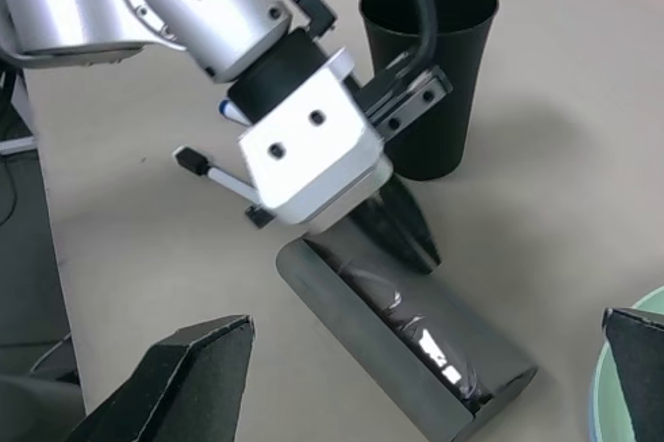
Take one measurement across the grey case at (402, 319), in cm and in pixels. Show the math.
True size ≈ 6.8 cm
Endpoints: (357, 361), (443, 282)
Apparent size = sqrt((443 - 357)^2 + (361 - 282)^2) = 117 px
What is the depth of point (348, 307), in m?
0.29
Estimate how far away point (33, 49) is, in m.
0.23
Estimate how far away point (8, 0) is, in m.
0.23
